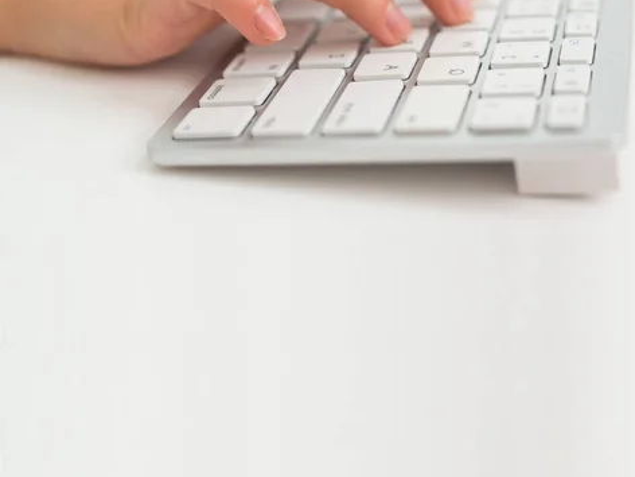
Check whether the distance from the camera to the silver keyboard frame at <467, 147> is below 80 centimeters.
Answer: Yes
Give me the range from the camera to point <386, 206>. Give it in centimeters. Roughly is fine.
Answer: Approx. 48 centimeters
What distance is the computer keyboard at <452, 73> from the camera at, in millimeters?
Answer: Approx. 513 millimeters
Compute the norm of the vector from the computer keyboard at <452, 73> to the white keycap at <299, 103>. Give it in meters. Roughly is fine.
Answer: Approx. 0.04 meters
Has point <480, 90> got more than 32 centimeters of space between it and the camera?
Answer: Yes
